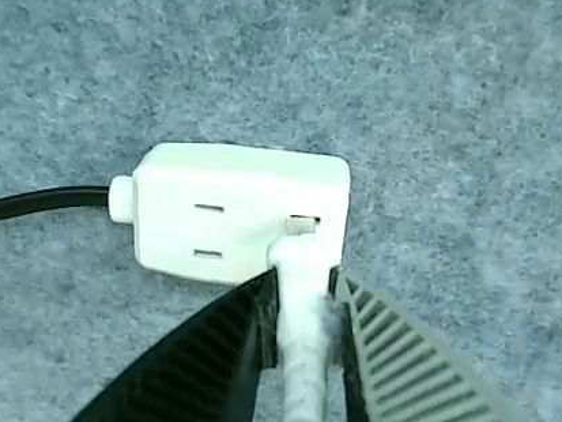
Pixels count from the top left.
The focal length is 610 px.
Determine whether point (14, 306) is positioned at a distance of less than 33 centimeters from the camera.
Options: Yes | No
Yes
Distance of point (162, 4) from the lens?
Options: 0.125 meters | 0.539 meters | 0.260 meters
0.125 meters
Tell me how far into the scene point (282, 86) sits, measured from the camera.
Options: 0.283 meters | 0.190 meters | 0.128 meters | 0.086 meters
0.128 meters
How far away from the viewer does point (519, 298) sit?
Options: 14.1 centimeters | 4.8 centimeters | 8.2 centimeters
14.1 centimeters
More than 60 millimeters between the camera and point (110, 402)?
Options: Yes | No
Yes
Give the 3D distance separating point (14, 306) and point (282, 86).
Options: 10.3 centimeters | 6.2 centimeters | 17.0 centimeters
10.3 centimeters
